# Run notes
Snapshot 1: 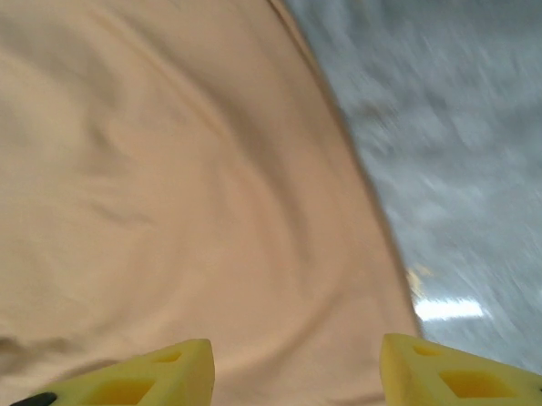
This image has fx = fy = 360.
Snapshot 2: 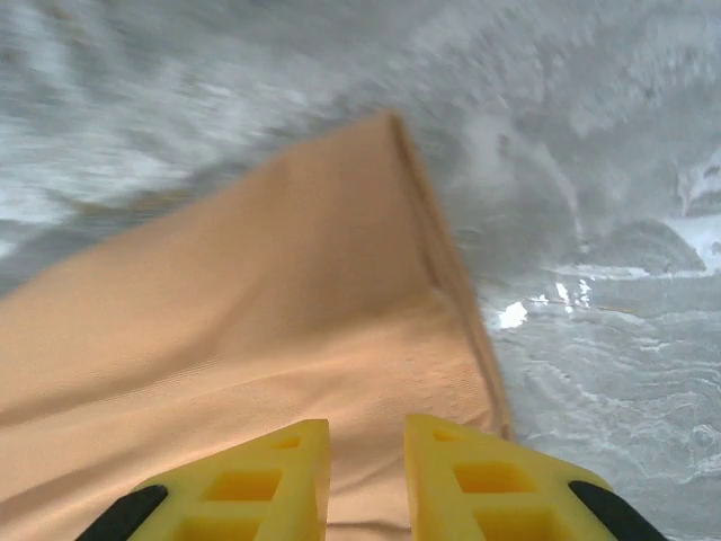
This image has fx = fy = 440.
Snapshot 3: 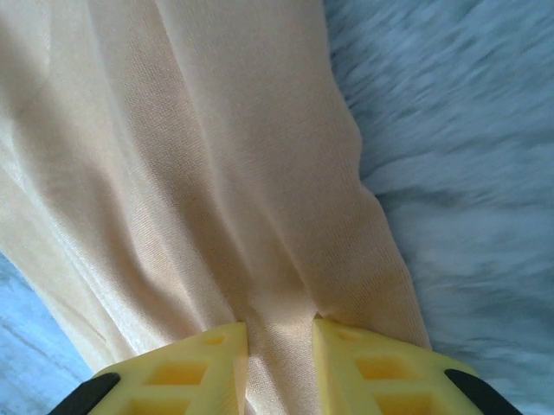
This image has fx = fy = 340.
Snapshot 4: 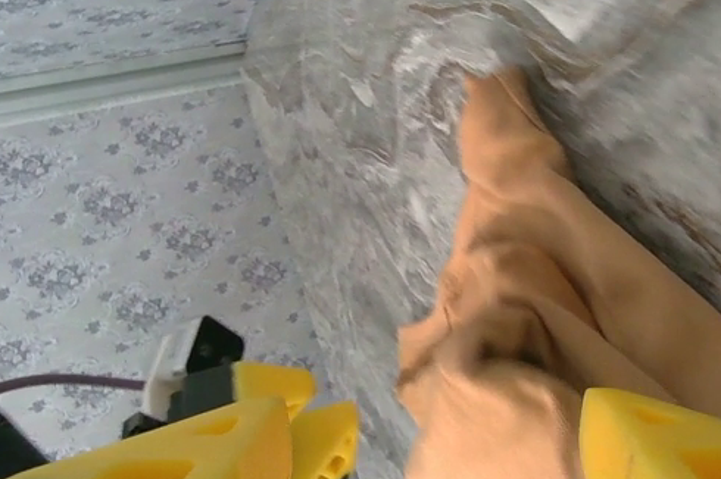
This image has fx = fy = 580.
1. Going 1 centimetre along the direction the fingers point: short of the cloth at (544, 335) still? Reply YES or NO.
YES.
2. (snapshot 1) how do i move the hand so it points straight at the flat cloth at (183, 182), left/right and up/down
Move the gripper 6 centimetres left and 1 centimetre up.
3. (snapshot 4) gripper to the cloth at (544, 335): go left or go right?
Hmm, right.
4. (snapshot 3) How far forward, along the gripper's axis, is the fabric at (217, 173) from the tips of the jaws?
1 centimetre along the approach axis.
